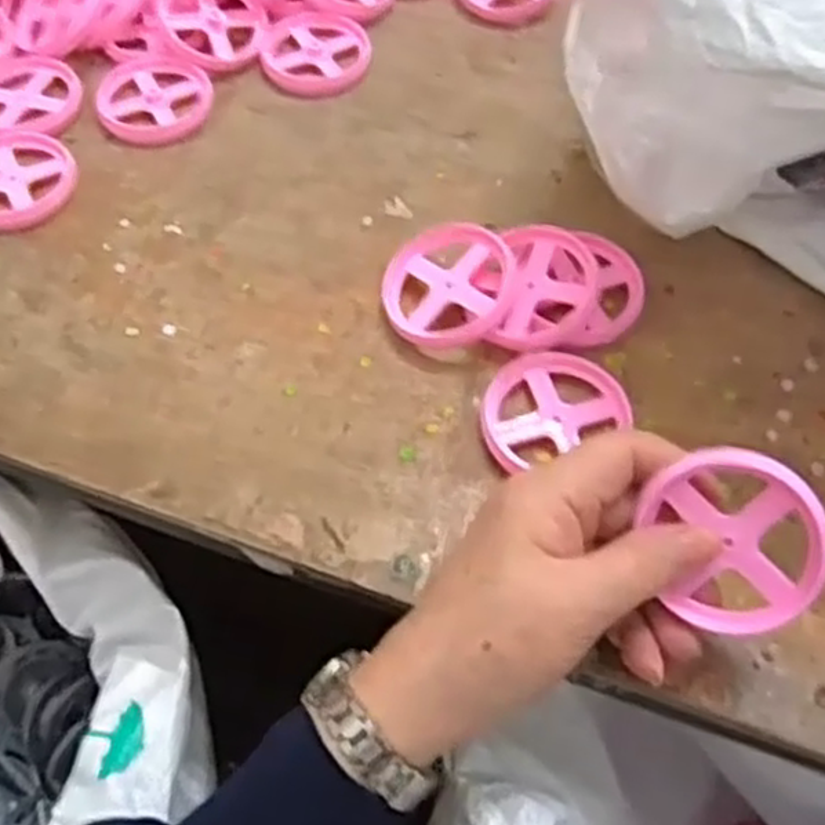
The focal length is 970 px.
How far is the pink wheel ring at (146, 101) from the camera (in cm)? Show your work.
Opposite edges: (94, 100), (213, 100)
Actual span ~ 6.8 cm
Span in the image = 213 - 94 = 119 px
Distance from the camera = focal length * actual span / span in the image = 970 * 6.8 / 119 = 55.4 cm
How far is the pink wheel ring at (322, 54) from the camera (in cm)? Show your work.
Opposite edges: (258, 54), (371, 54)
Actual span ~ 6.7 cm
Span in the image = 371 - 258 = 113 px
Distance from the camera = focal length * actual span / span in the image = 970 * 6.7 / 113 = 57.5 cm
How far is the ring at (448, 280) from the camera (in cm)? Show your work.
Opposite edges: (380, 287), (514, 287)
Actual span ~ 6.3 cm
Span in the image = 514 - 380 = 134 px
Distance from the camera = focal length * actual span / span in the image = 970 * 6.3 / 134 = 45.6 cm
